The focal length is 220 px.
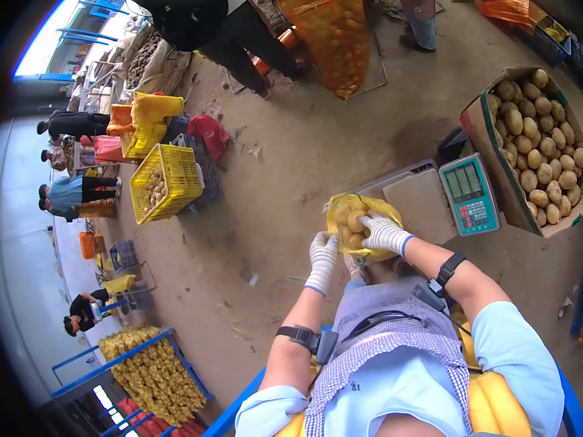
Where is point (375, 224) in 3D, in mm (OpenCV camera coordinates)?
(187, 13, 479)

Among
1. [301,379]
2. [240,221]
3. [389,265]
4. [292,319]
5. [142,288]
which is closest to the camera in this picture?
[301,379]

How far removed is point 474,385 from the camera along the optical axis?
0.415 feet

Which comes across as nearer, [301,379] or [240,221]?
[301,379]

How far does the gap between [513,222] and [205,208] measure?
175.6 centimetres

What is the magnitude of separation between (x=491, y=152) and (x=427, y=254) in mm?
346

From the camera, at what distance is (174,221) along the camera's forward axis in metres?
1.875

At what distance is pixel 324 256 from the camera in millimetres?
486

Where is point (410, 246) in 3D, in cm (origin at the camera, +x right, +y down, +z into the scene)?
(22.3, 5.3, 37.9)

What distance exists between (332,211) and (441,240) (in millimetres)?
365

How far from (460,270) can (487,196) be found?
30.0 cm

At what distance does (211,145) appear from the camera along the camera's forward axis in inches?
60.47

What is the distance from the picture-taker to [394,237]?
1.380ft

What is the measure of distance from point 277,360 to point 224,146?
4.827 ft

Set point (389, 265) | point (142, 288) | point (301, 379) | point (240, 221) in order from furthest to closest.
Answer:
1. point (142, 288)
2. point (240, 221)
3. point (389, 265)
4. point (301, 379)

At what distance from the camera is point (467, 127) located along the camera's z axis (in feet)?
1.588

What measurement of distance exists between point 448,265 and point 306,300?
27.5cm

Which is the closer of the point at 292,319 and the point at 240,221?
the point at 292,319

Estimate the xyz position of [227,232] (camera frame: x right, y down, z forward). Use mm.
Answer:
(-455, 100, 1548)

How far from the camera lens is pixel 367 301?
606 mm

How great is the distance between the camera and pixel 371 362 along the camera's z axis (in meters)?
0.231

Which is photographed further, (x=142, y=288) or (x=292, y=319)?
(x=142, y=288)

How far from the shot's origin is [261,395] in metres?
0.216
